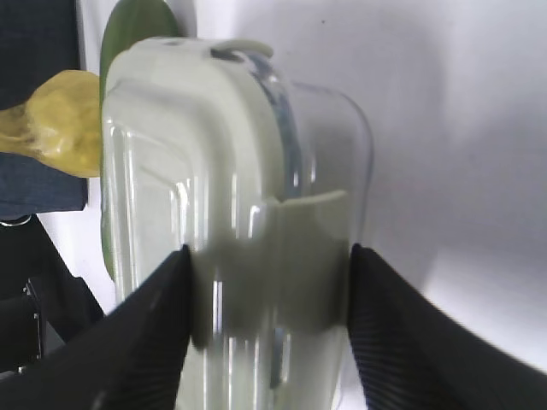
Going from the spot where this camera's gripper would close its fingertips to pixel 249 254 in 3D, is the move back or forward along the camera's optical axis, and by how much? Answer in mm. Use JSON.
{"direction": "back", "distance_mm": 22}

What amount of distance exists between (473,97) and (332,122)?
4.2cm

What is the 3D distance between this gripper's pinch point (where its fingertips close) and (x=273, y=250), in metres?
0.027

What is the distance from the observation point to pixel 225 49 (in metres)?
0.109

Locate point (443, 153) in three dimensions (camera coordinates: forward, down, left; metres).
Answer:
(0.124, -0.011, -0.049)

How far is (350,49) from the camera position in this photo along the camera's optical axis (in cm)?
14.4

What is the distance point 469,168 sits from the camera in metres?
0.119

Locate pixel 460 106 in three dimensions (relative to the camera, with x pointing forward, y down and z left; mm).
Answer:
(118, -23, -52)

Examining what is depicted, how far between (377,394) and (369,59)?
0.100 meters

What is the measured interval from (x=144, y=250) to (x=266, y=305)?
0.066 m

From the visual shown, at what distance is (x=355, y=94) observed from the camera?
146 millimetres

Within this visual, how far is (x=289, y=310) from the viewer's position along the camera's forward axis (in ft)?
0.336

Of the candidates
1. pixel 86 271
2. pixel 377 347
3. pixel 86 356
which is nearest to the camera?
pixel 86 356

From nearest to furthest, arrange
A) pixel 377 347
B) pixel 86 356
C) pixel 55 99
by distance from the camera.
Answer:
pixel 86 356
pixel 377 347
pixel 55 99

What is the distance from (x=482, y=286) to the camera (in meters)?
0.122

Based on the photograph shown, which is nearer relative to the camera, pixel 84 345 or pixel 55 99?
pixel 84 345

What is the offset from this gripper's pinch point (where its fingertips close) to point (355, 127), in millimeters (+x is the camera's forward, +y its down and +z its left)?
(20, -46, -28)

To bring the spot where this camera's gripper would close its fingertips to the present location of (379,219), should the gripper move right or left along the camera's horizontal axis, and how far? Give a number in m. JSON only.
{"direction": "right", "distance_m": 0.038}

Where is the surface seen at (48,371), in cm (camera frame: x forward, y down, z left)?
(6.6, 2.8, 3.5)

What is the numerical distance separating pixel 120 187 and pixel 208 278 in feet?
0.216

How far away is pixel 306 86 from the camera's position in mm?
161

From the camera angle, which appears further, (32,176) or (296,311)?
(32,176)

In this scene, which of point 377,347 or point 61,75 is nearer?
point 377,347

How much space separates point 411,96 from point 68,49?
1.134 feet

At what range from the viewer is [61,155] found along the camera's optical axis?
0.896 feet

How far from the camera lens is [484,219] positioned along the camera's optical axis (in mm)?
118
